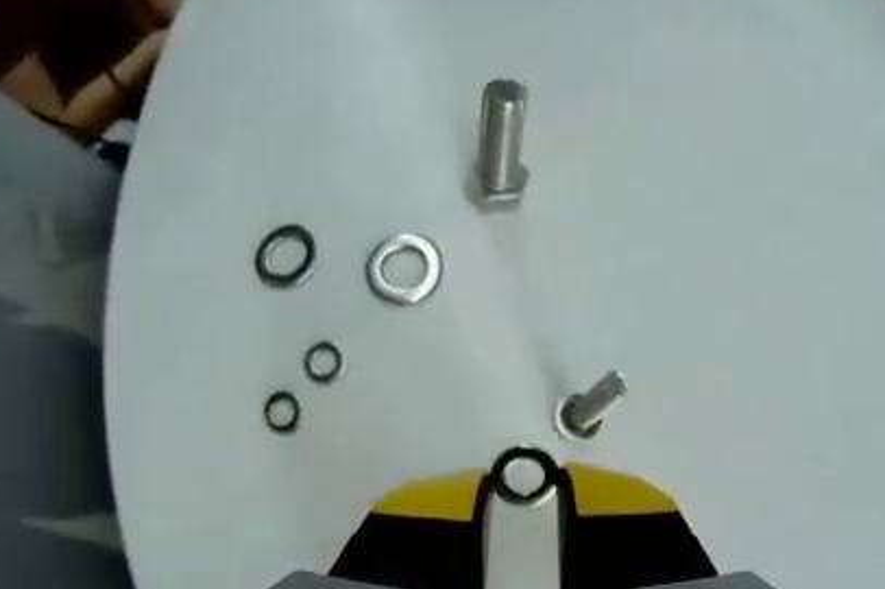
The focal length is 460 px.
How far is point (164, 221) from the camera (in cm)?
22.2
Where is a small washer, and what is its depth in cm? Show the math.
Position in the image: (404, 245)
Edge pixels: (367, 269), (441, 269)
Span in the image = 441 - 367 = 74 px
True span ≈ 3.6 cm
Depth = focal length × true span / span in the image = 460 × 3.6 / 74 = 22.4 cm
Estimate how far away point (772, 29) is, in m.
0.371
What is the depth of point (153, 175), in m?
0.239
